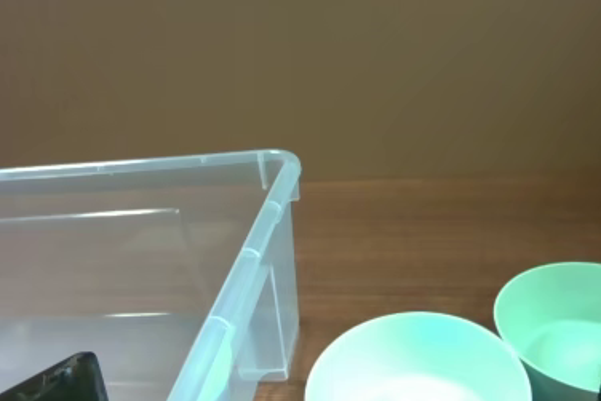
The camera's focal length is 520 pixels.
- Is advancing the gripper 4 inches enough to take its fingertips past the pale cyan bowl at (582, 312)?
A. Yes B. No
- B
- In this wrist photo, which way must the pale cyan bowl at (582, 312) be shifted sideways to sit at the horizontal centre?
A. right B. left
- B
